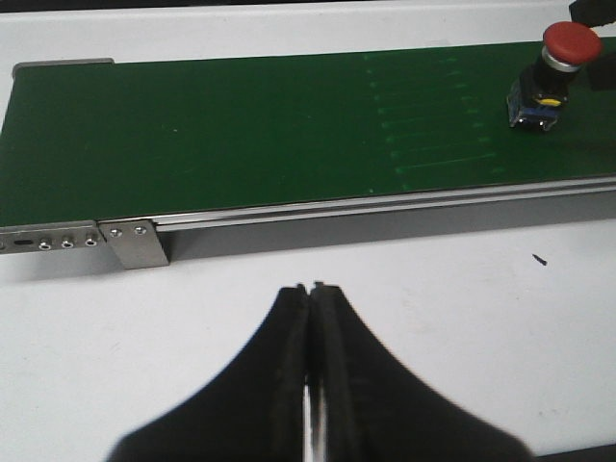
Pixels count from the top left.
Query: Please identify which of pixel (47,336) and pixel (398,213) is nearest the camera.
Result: Pixel (47,336).
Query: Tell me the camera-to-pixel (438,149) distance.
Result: Approx. 35.5 centimeters.
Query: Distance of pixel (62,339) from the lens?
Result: Approx. 33.9 centimeters.
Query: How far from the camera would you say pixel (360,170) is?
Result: Approx. 34.2 centimeters.
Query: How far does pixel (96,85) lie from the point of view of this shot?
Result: Approx. 37.5 centimeters.
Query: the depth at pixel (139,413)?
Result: Approx. 31.7 centimeters.
